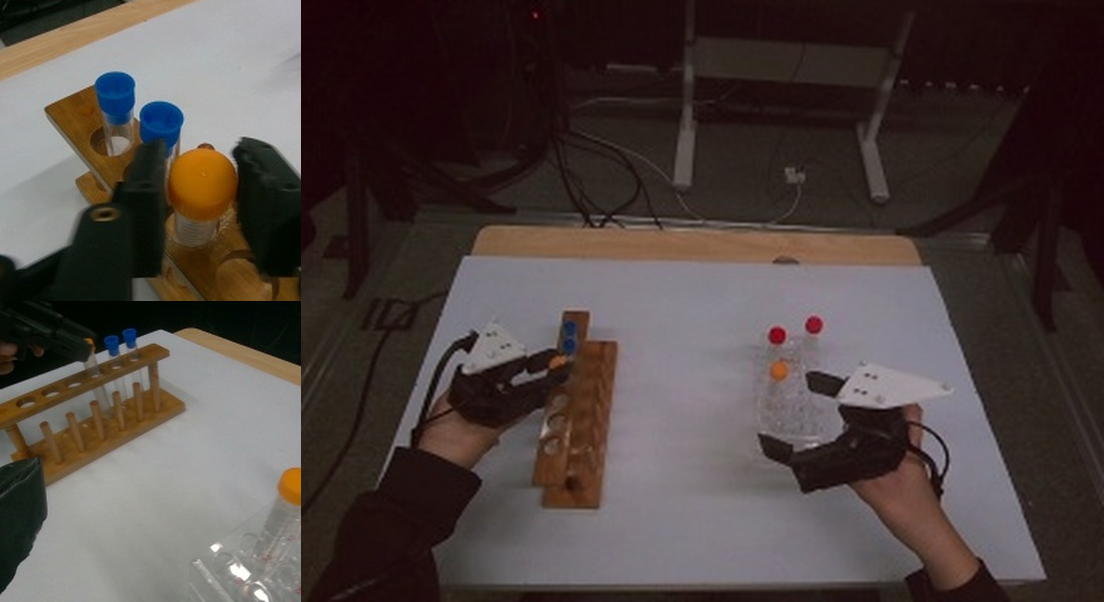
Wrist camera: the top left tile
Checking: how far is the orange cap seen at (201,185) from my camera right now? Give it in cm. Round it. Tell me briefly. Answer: Roughly 8 cm from the viewpoint.
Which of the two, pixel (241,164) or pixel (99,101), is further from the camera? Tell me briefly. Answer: Pixel (99,101), by depth.
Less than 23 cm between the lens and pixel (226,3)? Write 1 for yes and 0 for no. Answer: 0
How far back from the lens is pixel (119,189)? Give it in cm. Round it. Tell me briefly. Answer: 8 cm, roughly.
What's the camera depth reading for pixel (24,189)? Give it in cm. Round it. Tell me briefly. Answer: 25 cm or so.
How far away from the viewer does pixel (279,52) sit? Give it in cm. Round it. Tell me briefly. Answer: Roughly 35 cm.
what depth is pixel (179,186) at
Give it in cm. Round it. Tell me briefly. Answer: 8 cm.
